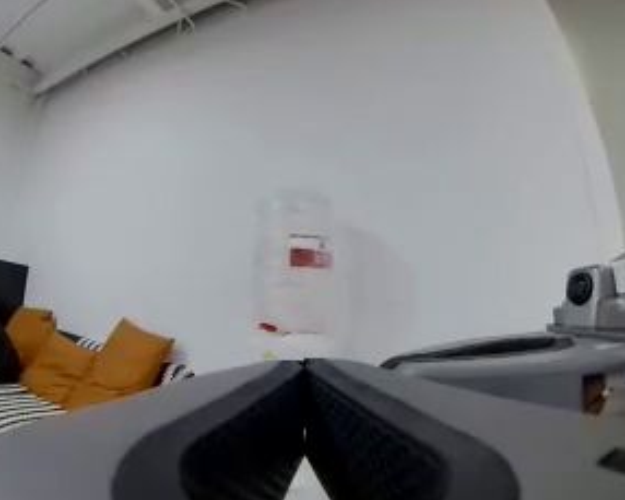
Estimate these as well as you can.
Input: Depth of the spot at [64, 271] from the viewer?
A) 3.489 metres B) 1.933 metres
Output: B
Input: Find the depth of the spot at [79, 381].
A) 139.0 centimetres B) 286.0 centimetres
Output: A
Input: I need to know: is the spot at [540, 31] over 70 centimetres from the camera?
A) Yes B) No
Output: A
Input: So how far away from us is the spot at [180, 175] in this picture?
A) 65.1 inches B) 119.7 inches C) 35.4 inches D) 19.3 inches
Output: A
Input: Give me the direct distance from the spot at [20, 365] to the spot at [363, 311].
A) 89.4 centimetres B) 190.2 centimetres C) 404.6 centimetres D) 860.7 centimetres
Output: B
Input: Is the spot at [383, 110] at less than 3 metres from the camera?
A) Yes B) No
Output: A
